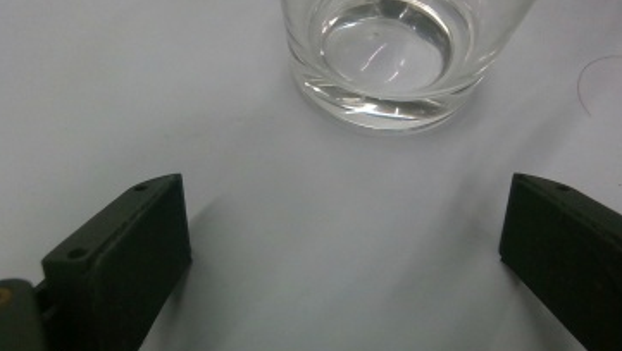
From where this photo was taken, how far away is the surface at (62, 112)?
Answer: Roughly 126 millimetres
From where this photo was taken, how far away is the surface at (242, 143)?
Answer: Roughly 120 millimetres
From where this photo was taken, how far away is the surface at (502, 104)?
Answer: Roughly 125 millimetres
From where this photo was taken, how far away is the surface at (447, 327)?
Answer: Roughly 95 millimetres
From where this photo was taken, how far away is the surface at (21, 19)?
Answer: Roughly 146 millimetres
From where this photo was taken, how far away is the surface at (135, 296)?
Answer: Roughly 68 millimetres
